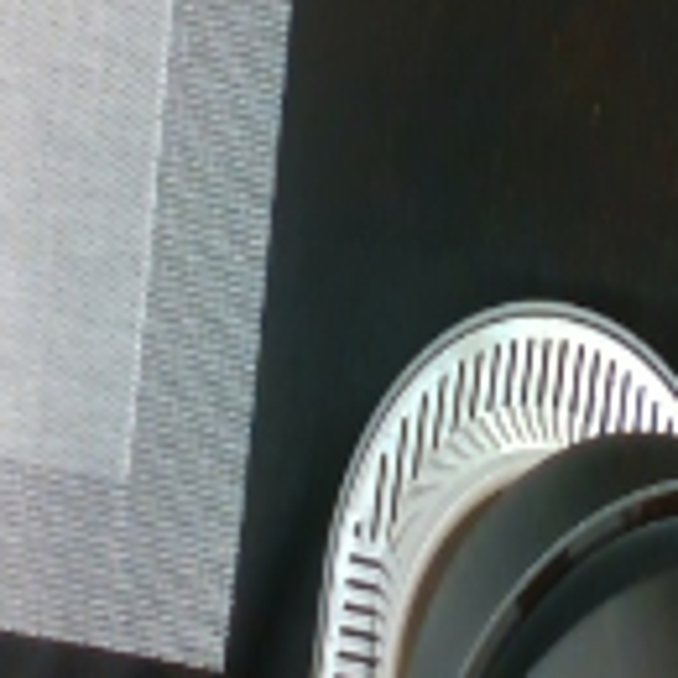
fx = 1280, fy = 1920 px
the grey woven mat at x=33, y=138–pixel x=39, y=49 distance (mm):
21
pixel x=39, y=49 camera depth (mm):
471
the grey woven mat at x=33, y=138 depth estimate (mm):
471
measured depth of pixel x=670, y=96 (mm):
459
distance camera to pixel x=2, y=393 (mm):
473
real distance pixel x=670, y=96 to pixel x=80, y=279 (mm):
218
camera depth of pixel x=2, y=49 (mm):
471
